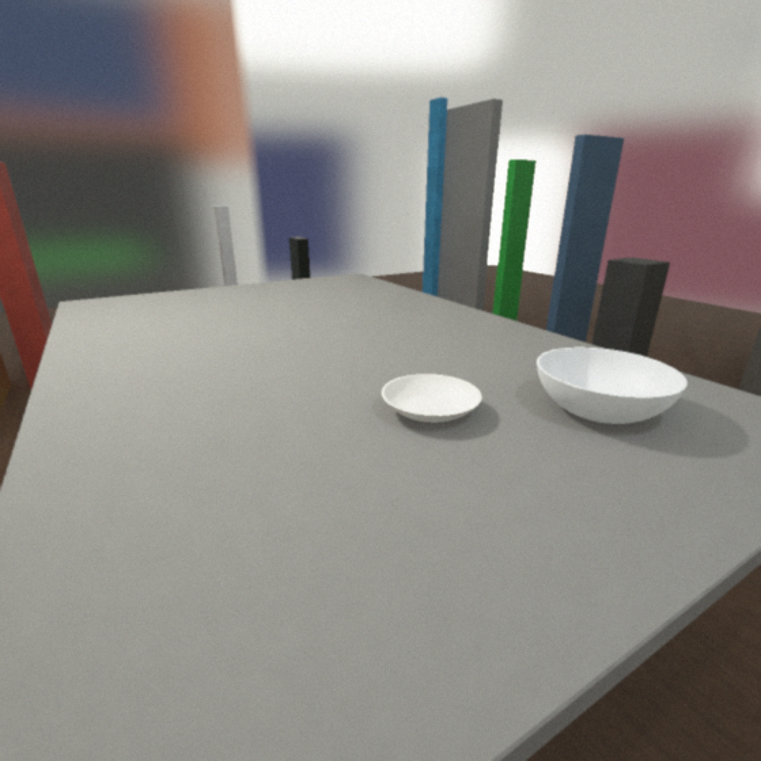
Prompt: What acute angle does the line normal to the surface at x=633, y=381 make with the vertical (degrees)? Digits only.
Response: 52

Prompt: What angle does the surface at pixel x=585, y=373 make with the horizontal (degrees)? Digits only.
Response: 51

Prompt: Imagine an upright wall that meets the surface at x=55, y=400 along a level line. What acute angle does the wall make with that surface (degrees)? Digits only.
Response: 90

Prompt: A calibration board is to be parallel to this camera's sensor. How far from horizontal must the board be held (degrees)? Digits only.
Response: 67

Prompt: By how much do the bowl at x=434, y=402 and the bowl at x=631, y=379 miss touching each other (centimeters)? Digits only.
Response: 9.1

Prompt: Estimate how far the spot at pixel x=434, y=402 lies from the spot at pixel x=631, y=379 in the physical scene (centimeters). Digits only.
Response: 31.9

